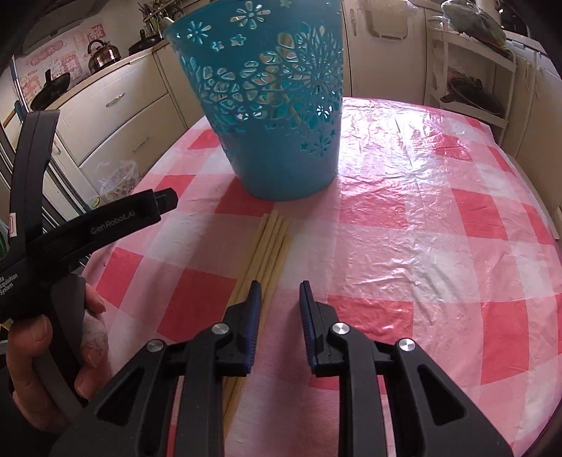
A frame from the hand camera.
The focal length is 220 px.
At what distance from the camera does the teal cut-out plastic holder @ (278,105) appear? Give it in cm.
Approximately 11.1 centimetres.
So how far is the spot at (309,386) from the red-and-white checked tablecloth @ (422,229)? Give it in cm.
Approximately 13.5 centimetres.
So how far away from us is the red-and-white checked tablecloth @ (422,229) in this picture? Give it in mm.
Approximately 141 millimetres.
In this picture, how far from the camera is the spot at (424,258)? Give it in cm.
Approximately 12.7 centimetres.
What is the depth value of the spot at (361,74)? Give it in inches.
Approximately 29.5 inches.
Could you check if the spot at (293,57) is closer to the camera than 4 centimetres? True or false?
False.
